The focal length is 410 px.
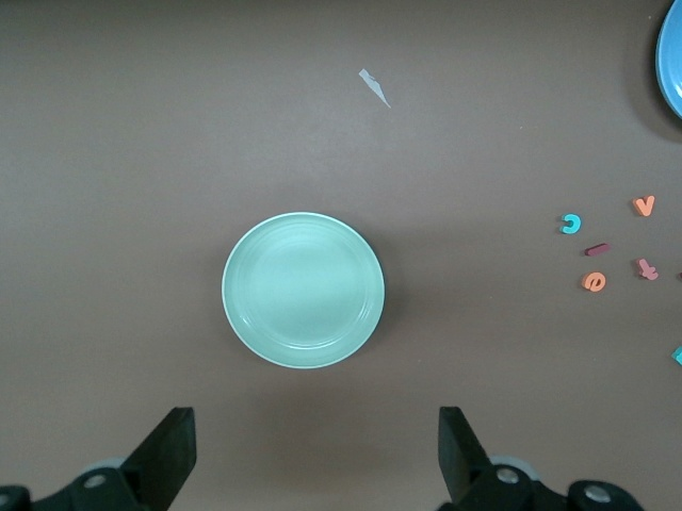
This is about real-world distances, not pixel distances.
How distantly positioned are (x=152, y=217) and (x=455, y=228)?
0.377 meters

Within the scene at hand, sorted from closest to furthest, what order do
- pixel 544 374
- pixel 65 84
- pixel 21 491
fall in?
pixel 21 491
pixel 65 84
pixel 544 374

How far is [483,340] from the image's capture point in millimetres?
543

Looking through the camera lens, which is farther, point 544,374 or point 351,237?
point 544,374

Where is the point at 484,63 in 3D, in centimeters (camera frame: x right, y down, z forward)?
(16.4, -23.1, 48.1)

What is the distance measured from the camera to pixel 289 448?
0.570 meters

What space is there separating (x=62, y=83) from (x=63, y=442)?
0.471m

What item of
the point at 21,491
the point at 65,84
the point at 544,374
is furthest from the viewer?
the point at 544,374

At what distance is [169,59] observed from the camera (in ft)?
1.570

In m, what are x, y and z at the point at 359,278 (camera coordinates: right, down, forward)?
(0.019, 0.023, 0.516)

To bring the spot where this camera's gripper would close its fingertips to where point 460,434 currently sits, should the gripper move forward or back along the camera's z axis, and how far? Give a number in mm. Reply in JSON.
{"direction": "back", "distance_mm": 38}

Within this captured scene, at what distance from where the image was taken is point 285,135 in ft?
1.624

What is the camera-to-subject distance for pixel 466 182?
50.7 centimetres

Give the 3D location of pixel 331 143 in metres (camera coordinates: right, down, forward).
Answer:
(-0.015, -0.141, 0.497)

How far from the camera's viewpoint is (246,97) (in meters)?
0.487

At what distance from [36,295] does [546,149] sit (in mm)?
668

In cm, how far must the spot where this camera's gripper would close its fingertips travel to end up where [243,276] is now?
37.1

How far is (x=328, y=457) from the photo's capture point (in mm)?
572

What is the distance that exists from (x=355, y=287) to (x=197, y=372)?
0.240 m

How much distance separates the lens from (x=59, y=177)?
1.645 ft

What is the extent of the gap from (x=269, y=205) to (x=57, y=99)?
0.278 meters

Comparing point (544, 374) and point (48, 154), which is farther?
point (544, 374)

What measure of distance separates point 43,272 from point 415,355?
0.491m

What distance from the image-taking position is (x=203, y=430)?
0.563 m

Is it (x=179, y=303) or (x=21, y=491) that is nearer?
(x=21, y=491)

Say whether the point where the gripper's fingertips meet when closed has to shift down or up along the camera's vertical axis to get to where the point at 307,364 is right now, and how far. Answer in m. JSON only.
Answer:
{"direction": "down", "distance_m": 0.070}

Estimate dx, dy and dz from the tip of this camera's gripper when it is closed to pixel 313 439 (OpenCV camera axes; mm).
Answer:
(-32, 185, 403)
